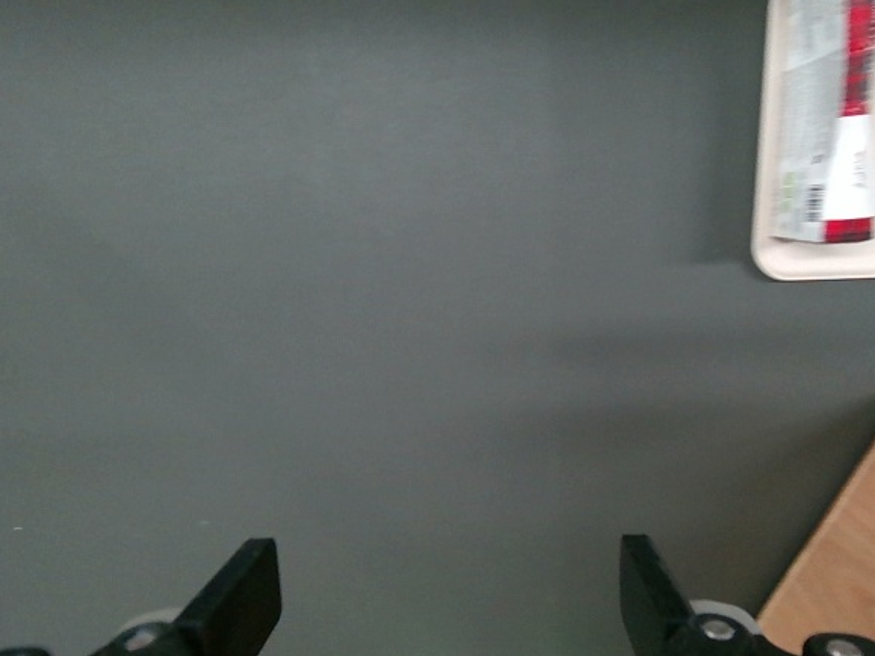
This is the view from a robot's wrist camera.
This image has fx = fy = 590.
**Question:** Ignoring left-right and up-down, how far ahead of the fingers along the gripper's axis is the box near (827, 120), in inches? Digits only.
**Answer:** 12.2

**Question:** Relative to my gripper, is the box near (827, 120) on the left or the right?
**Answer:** right

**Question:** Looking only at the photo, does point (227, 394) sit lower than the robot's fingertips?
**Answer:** no

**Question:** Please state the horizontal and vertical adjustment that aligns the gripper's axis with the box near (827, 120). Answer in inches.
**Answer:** 10.7 to the right, 7.1 up

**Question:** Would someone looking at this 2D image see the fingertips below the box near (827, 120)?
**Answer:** yes

